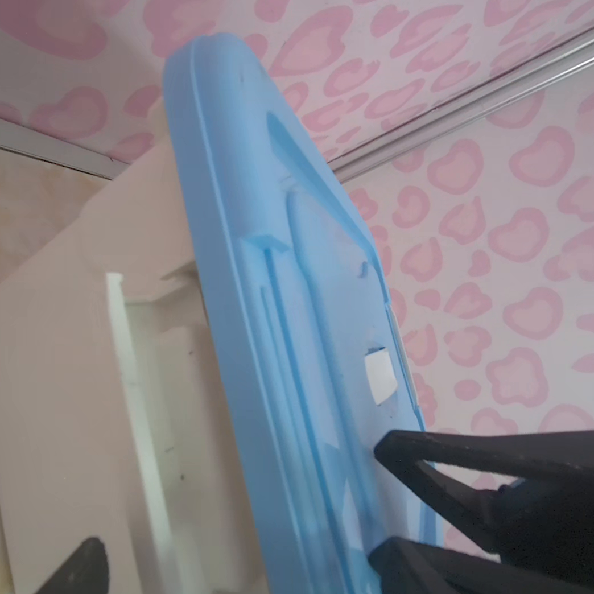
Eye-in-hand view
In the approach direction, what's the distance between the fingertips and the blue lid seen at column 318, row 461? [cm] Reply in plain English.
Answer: The blue lid seen at column 318, row 461 lies ahead of the gripper tips, along the gripper axis, by 1.7 centimeters.
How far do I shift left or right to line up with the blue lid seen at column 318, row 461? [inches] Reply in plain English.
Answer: Taken left-right from the claw, the blue lid seen at column 318, row 461 is located 0.9 inches to the right.
